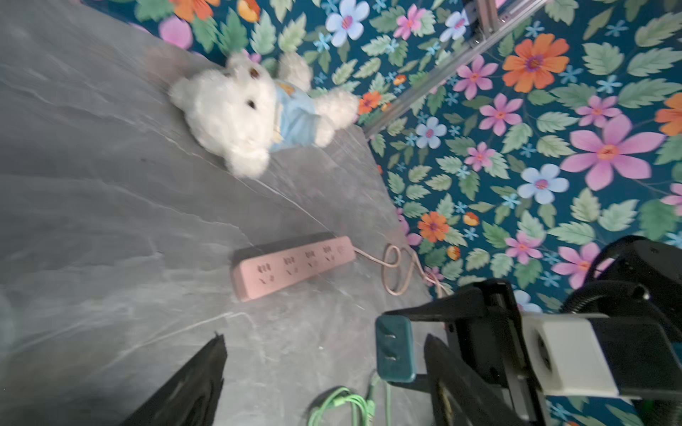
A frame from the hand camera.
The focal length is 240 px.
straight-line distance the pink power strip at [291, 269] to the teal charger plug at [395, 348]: 18 centimetres
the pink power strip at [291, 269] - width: 4 centimetres
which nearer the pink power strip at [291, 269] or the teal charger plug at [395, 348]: the teal charger plug
